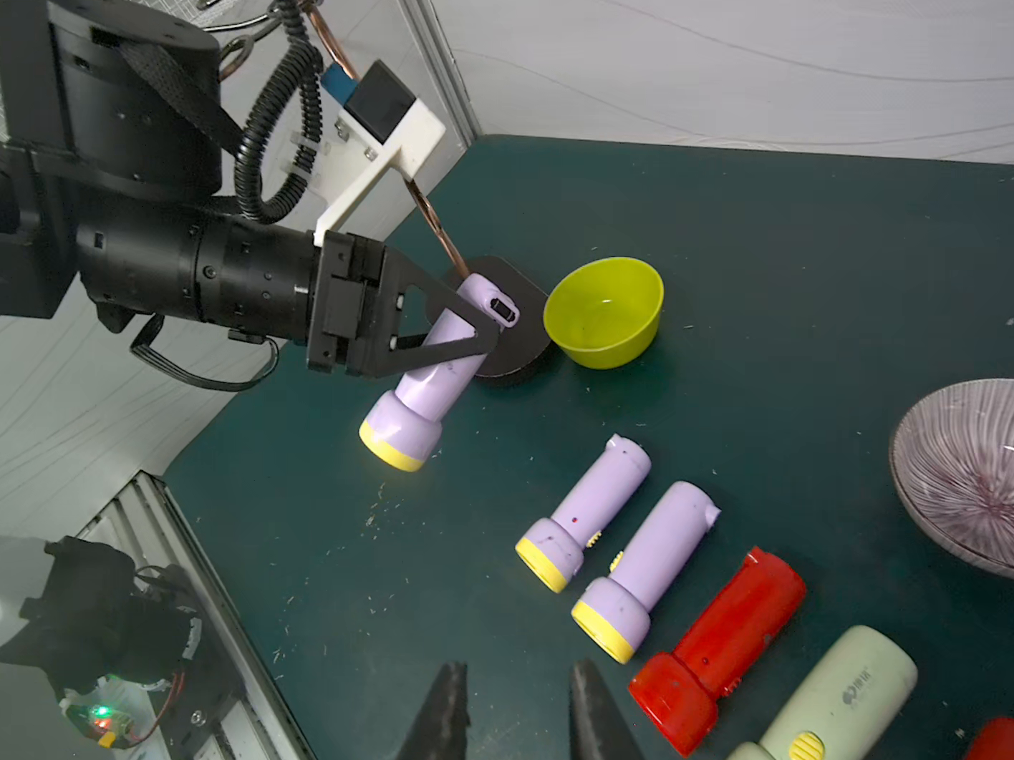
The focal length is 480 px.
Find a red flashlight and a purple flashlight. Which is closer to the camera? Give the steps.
Red flashlight: pixel (681, 685), depth: about 28.2 cm
Purple flashlight: pixel (614, 607), depth: about 31.5 cm
Comparison: 28.2 < 31.5
Closer: red flashlight
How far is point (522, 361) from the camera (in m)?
0.50
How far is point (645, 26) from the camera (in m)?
0.57
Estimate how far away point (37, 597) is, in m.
0.35
